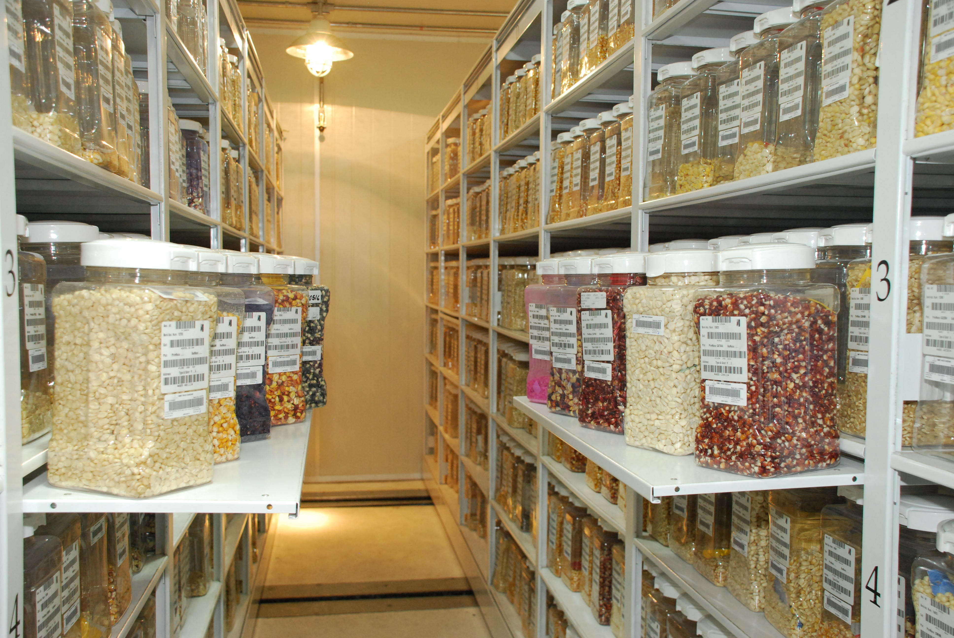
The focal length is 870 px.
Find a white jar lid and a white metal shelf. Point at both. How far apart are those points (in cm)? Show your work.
White jar lid: pixel (137, 255), depth ≈ 89.4 cm
White metal shelf: pixel (673, 468), depth ≈ 92.8 cm
Difference across the image ≈ 60.0 cm
Depth difference = 92.8 - 89.4 = 3.4 cm
Total distance = √(difference across the image² + depth difference²) = √(60.0² + 3.4²) = 60.1 cm
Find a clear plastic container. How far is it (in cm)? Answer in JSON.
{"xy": [130, 375], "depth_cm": 88.1}
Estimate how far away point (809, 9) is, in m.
1.02
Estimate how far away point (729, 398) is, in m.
0.93
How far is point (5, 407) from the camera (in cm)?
82.1
